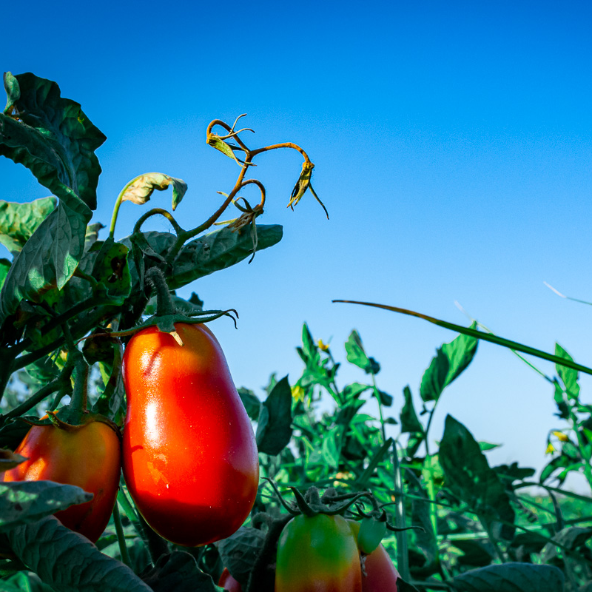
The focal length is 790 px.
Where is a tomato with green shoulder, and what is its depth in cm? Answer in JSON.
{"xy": [74, 468], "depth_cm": 32.3}
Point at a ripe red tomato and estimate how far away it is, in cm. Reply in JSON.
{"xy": [186, 436], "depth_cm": 32.5}
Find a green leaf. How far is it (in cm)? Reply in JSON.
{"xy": [46, 259], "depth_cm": 34.1}
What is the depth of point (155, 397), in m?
0.33
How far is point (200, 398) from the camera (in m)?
0.33
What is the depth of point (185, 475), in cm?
31.9
